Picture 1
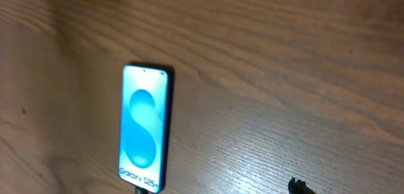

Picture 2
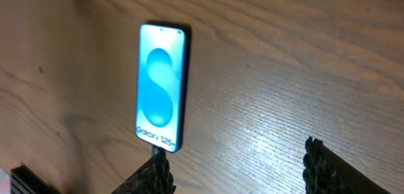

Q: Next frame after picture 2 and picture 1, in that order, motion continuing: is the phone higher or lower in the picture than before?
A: Lower.
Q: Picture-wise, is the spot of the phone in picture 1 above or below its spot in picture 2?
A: Below.
